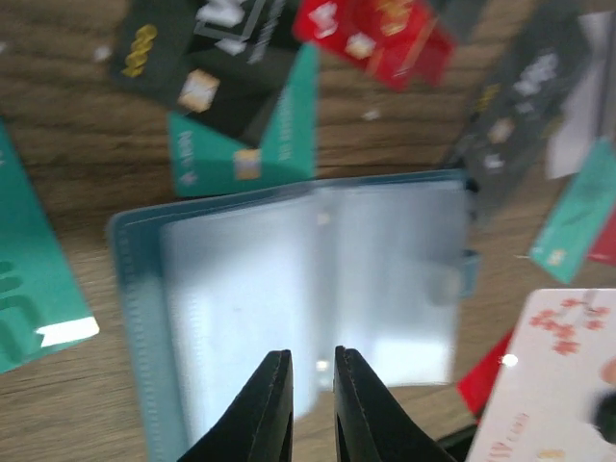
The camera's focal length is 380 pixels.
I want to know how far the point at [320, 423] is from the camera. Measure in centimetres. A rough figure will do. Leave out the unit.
19

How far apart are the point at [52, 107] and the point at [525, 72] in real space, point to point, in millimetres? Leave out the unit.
205

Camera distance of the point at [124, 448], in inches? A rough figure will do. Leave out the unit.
6

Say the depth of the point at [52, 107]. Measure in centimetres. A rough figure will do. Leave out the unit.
11

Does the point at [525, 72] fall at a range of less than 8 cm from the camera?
no

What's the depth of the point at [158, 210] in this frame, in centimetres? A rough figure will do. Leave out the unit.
11

